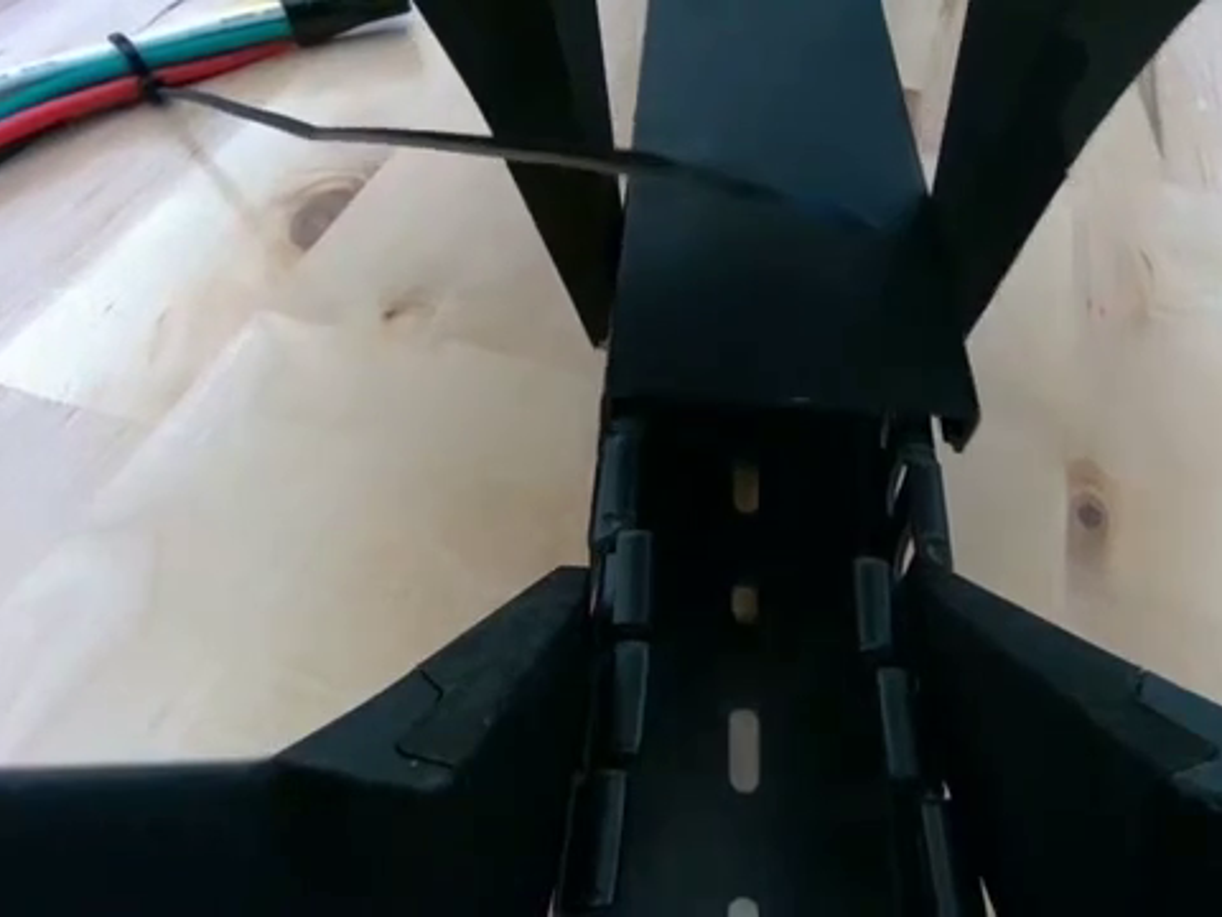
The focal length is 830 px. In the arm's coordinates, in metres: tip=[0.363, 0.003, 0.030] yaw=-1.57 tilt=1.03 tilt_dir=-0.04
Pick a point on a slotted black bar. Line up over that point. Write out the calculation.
Slotted black bar: pixel (739, 762)
Going straight down, the gripper lands at: (759, 611)
Offset right in the picture ≈ -0.004 m
Offset up in the picture ≈ -0.021 m
Picture right, in the arm's axes = (cos(yaw), sin(yaw)) = (cos(-1.57), sin(-1.57)) = (0.001, -1.000)
Picture up, in the arm's axes = (-sin(yaw), cos(yaw)) = (1.000, 0.001)
Move = offset right × picture right + offset up × picture up = -0.004 × (0.001, -1.000) + (-0.021) × (1.000, 0.001) = (-0.021, 0.004) m
Target = tip + move = (0.363, 0.003) + (-0.021, 0.004) = (0.342, 0.007) m
Distance to move = √((-0.021)² + 0.004²) = 0.021 m
Already lined up (within 0.02 m)? 0.021 ≥ 0.02, so no
